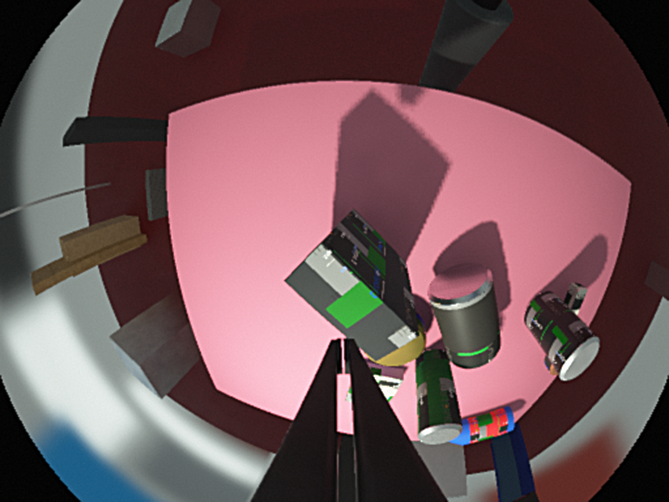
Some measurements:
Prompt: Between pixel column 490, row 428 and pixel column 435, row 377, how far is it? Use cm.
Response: 27 centimetres

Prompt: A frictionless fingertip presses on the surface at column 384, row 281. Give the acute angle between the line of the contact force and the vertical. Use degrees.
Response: 90 degrees

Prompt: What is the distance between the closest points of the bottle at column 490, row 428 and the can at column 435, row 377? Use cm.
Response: 19 centimetres

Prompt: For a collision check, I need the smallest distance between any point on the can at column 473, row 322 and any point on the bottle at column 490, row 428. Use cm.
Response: 25 centimetres

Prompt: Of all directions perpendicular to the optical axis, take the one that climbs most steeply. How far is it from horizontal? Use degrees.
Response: 23 degrees

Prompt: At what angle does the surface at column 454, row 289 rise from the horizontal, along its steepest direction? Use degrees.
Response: 90 degrees

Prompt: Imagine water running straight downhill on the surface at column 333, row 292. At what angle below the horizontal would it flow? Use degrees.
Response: 0 degrees

